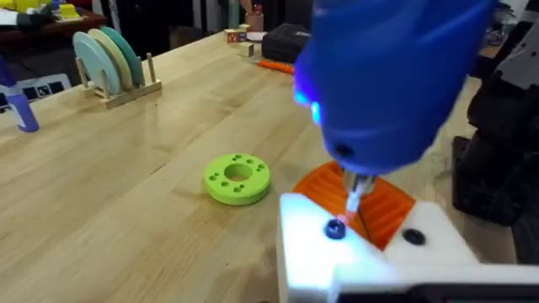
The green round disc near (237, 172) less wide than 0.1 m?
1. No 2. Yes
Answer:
2. Yes
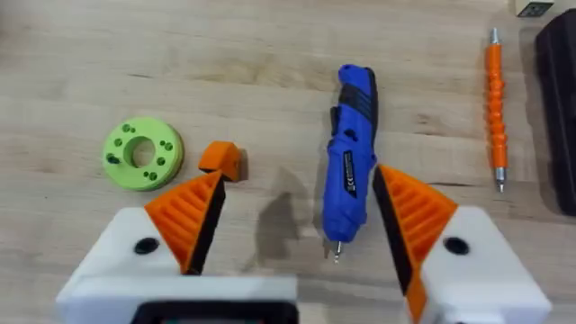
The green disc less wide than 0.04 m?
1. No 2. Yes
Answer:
1. No
